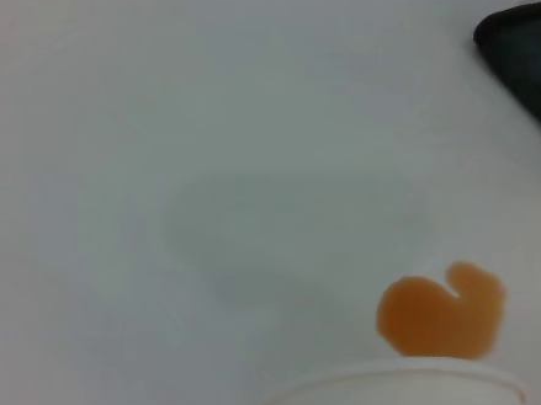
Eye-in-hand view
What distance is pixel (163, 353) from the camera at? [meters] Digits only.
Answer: 0.254
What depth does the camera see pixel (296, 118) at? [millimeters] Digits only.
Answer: 333
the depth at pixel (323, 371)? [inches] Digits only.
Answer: 10.1
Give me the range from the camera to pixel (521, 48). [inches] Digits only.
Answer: 14.3
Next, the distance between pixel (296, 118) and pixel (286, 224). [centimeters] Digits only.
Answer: 5.9
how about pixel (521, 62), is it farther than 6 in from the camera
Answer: yep
